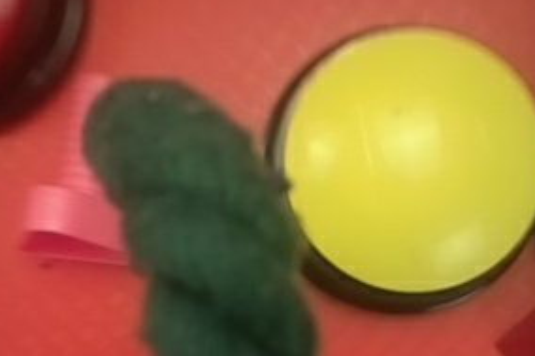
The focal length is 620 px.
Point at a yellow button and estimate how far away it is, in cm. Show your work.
Location: (411, 138)
Edge pixels: (363, 35), (471, 286)
Size in the image = sqrt((471 - 363)^2 + (286 - 35)^2) = 273 px
Actual size ≈ 7.4 cm
Distance = focal length * actual size / size in the image = 620 * 7.4 / 273 = 16.8 cm
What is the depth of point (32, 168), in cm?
21.2
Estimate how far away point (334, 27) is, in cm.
20.2
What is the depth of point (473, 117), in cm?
16.1
